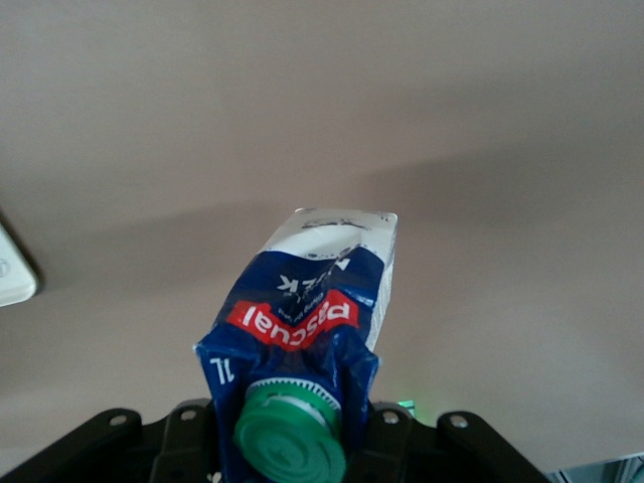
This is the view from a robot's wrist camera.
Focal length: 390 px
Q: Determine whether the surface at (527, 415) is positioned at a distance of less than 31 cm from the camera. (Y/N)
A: N
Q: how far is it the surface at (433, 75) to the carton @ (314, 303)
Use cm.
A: 37.1 cm
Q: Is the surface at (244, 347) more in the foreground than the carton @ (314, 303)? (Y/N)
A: Y
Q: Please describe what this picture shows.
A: A black gripper holds a blue and white Pascual carton with a green cap in front of a plain, pale surface, with part of a white object visible at the left edge.
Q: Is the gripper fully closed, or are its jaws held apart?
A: Held apart, around an object.
